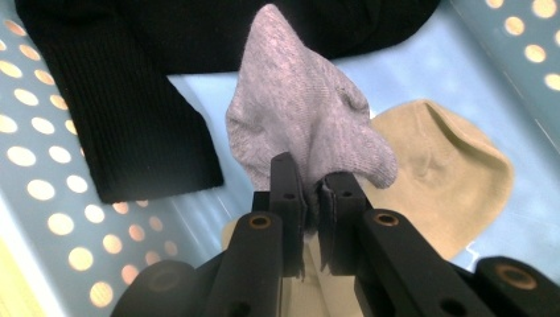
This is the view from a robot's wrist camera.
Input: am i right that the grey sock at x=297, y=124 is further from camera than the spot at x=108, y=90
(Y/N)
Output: N
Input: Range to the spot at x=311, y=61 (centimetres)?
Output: Maybe 10.4 cm.
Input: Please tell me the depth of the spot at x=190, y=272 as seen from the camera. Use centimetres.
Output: 5.7 cm.
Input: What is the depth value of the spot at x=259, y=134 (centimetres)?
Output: I'd estimate 12.6 cm.
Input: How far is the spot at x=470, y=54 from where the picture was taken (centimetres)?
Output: Depth: 14.7 cm.
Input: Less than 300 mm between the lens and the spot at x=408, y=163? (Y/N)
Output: Y
